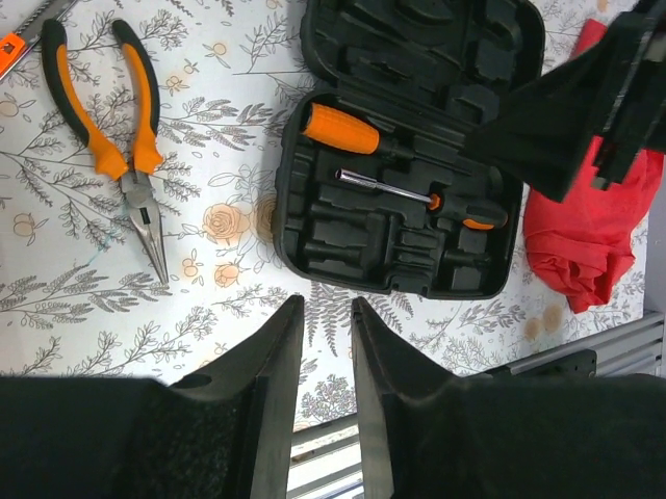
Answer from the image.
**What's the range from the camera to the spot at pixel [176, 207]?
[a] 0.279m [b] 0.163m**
[a]

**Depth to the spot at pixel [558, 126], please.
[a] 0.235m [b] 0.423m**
[a]

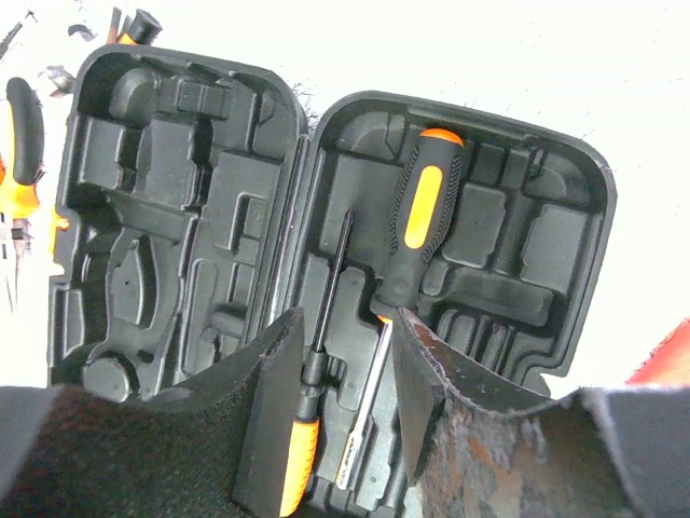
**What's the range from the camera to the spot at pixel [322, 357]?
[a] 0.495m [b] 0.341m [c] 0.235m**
[c]

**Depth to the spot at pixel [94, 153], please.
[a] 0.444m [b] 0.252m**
[b]

